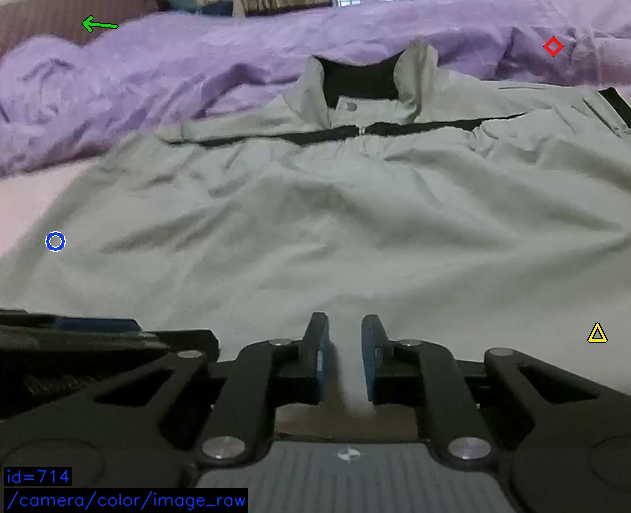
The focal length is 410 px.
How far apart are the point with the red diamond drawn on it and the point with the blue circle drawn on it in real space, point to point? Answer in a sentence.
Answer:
From the point with the red diamond drawn on it to the point with the blue circle drawn on it it is 53.6 cm.
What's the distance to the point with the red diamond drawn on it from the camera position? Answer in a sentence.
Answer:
Looking through the camera, the point with the red diamond drawn on it is about 38.2 cm away.
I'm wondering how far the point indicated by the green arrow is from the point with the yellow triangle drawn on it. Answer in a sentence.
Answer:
The distance from the point with the yellow triangle drawn on it to the point indicated by the green arrow is 192.3 cm.
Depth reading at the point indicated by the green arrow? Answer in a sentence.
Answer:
Relative to the camera, the point indicated by the green arrow sits at a depth of 136.0 cm.
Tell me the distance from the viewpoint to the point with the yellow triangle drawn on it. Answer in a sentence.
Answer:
In this image, the depth of the point with the yellow triangle drawn on it is roughly 12.8 cm.
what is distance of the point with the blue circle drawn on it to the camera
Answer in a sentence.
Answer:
From the look of it, the point with the blue circle drawn on it is 26.6 cm from the camera.
